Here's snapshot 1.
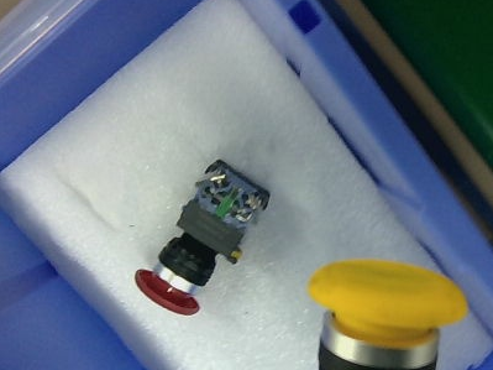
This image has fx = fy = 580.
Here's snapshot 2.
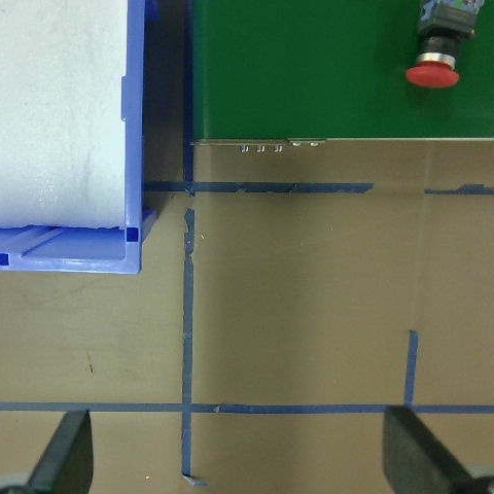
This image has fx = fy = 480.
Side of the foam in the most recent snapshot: left.
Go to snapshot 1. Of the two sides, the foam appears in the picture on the left.
